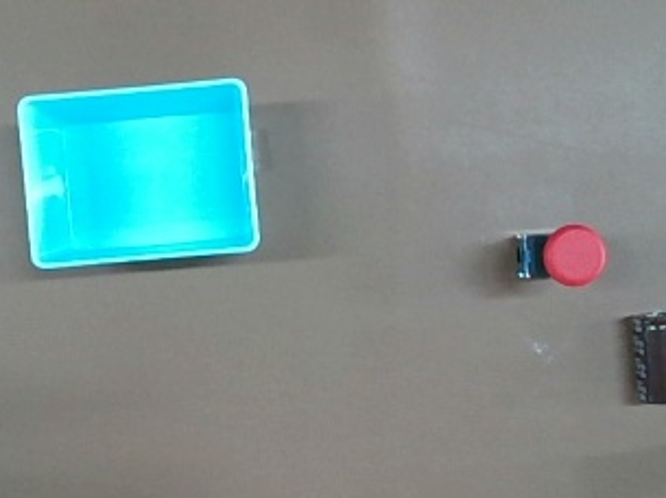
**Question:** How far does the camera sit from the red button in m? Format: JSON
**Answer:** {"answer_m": 0.533}

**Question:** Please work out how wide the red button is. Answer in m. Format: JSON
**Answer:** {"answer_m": 0.039}

